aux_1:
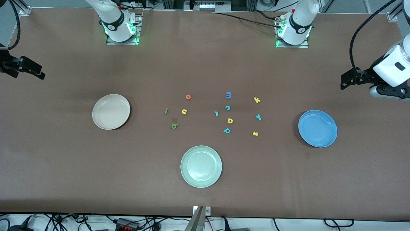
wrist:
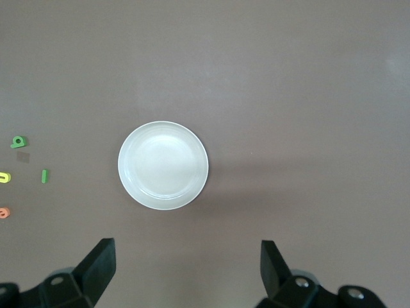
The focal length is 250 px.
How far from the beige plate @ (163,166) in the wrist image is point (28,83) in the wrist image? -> 352 millimeters.
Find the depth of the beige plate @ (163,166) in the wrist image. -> 566 millimeters.
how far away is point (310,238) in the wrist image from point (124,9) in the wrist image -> 663 millimeters.
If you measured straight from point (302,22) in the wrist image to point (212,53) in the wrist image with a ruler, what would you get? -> 202 millimeters.
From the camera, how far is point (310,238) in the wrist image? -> 585 millimeters.
